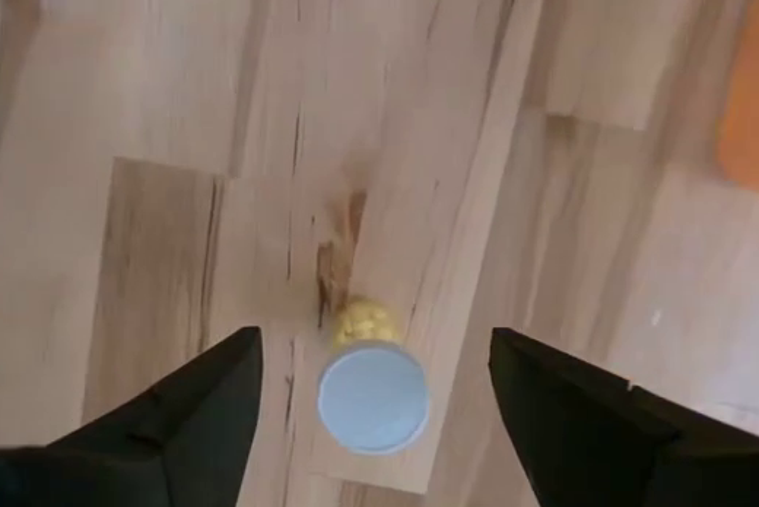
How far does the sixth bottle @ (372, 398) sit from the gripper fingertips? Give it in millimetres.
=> 12 millimetres.
